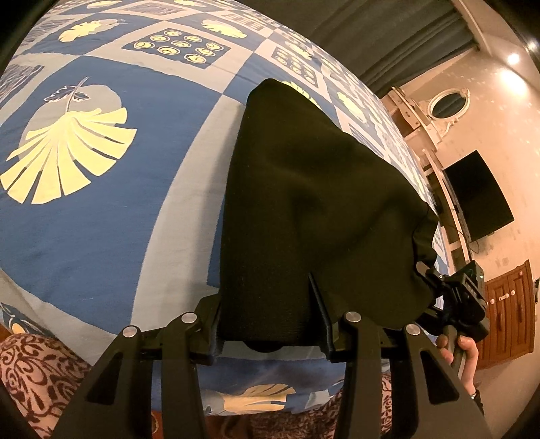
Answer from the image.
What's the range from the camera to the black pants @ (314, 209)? 14.5 cm
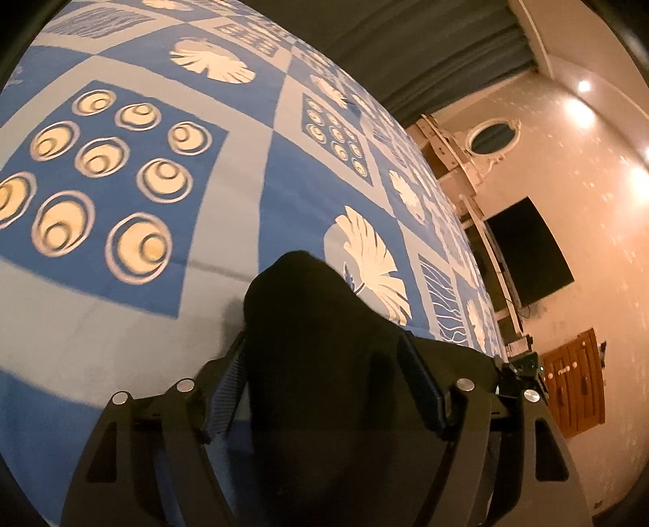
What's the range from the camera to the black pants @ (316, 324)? 10.6 cm
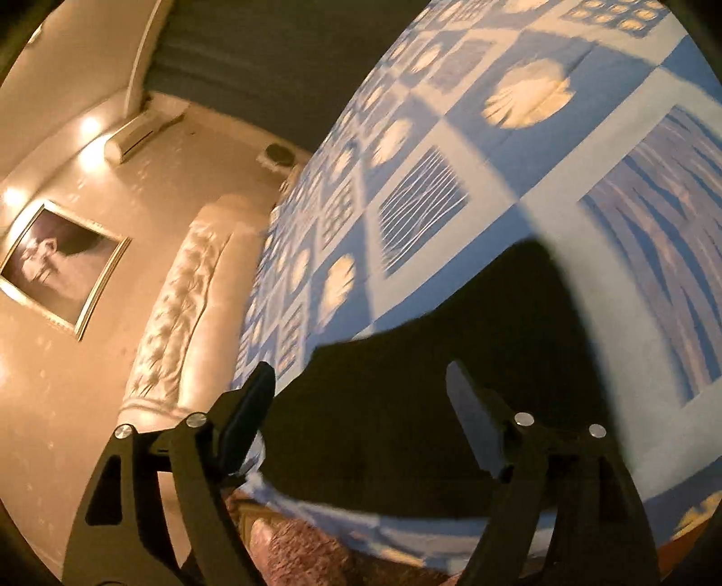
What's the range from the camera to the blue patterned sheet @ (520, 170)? 20.9 cm
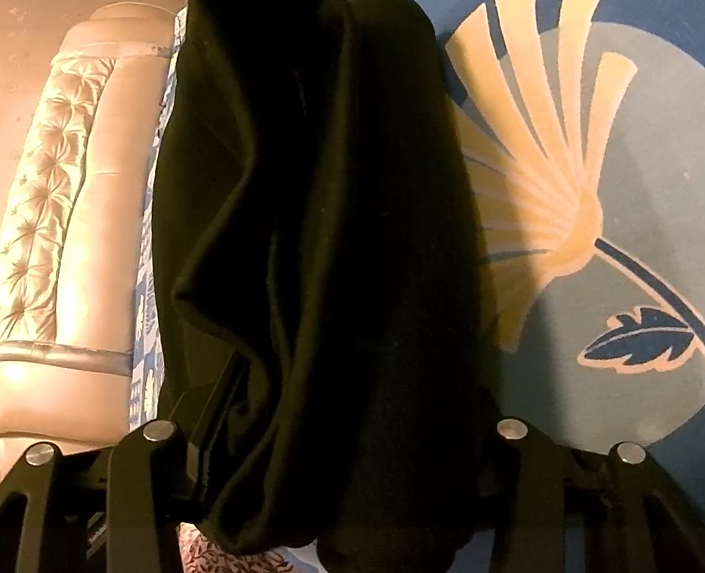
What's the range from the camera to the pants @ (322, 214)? 9.8 cm
